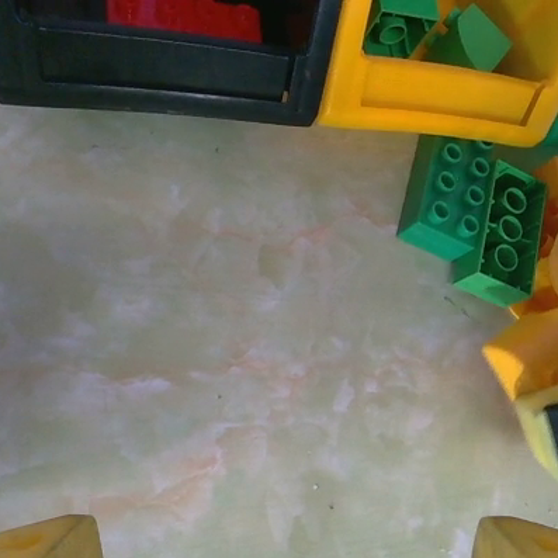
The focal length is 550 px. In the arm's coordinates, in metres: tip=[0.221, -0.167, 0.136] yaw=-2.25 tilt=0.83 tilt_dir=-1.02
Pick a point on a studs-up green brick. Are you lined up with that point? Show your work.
Studs-up green brick: pixel (450, 183)
Going straight down, the gripper lands at: (171, 494)
Gap right in the picture ≈ 0.115 m
Gap up in the picture ≈ 0.141 m
Picture right, in the arm's axes = (cos(yaw), sin(yaw)) = (cos(-2.25), sin(-2.25)) = (-0.628, -0.778)
Picture up, in the arm's axes = (-sin(yaw), cos(yaw)) = (0.778, -0.628)
Move = gap right · picture right + gap up · picture up = 0.115 · (-0.628, -0.778) + 0.141 · (0.778, -0.628) = (0.037, -0.178) m
Goal = tip + move = (0.221, -0.167) + (0.037, -0.178) = (0.258, -0.345) m
Distance to move = √(0.037² + (-0.178)²) = 0.182 m
Lined up (within 0.02 m)? 0.182 ≥ 0.02, so no
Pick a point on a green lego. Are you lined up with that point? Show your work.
Green lego: pixel (399, 24)
Going straight down, the gripper lands at: (171, 494)
Gap right in the picture ≈ 0.086 m
Gap up in the picture ≈ 0.213 m
Picture right, in the arm's axes = (cos(yaw), sin(yaw)) = (cos(-2.25), sin(-2.25)) = (-0.628, -0.778)
Picture up, in the arm's axes = (-sin(yaw), cos(yaw)) = (0.778, -0.628)
Move = gap right · picture right + gap up · picture up = 0.086 · (-0.628, -0.778) + 0.213 · (0.778, -0.628) = (0.112, -0.201) m
Goal = tip + move = (0.221, -0.167) + (0.112, -0.201) = (0.333, -0.368) m
Distance to move = √(0.112² + (-0.201)²) = 0.230 m
Lined up (within 0.02 m)? 0.230 ≥ 0.02, so no
